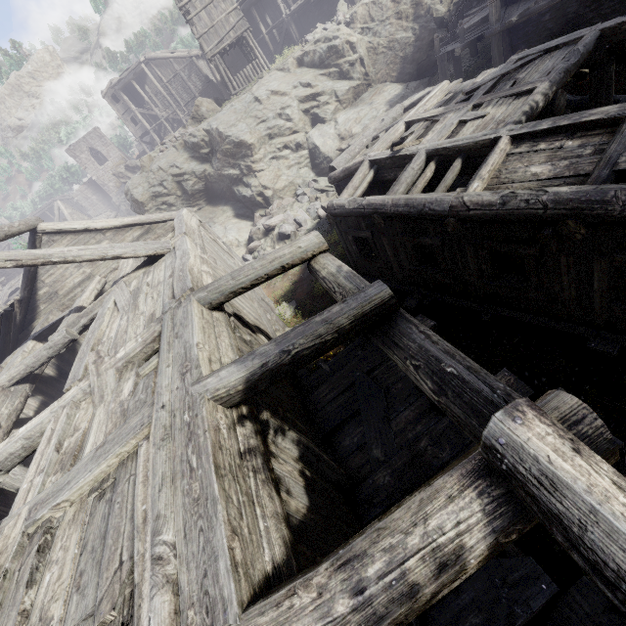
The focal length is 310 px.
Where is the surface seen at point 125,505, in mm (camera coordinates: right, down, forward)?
(-1746, 1792, 2918)

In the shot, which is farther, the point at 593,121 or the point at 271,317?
the point at 271,317

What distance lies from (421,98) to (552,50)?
4.47 metres

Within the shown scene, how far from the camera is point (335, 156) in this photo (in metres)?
18.3

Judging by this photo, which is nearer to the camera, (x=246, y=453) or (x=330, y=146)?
(x=246, y=453)

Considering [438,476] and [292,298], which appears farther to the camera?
[292,298]

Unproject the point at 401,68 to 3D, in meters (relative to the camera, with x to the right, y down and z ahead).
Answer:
(6.00, -16.53, 21.20)

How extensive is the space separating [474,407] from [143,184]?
24663 mm

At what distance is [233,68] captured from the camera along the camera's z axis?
3191cm

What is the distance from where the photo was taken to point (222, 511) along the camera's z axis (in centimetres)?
221

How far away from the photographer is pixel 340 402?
596cm

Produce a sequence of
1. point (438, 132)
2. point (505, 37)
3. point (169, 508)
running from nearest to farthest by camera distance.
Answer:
point (169, 508) < point (438, 132) < point (505, 37)

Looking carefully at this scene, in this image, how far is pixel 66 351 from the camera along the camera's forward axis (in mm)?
13727

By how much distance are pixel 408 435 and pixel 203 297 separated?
396 centimetres

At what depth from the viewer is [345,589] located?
160cm

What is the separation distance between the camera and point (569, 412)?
70.5 inches

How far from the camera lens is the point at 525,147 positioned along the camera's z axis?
6.50 m

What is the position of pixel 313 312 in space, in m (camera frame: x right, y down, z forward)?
(0.02, -0.02, 12.23)

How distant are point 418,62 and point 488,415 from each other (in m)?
26.6

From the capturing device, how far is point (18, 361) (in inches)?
374

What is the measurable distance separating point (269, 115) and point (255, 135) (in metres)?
1.54

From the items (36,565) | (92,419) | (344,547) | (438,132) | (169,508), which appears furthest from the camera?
(438,132)

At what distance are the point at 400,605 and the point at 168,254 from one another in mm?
8994
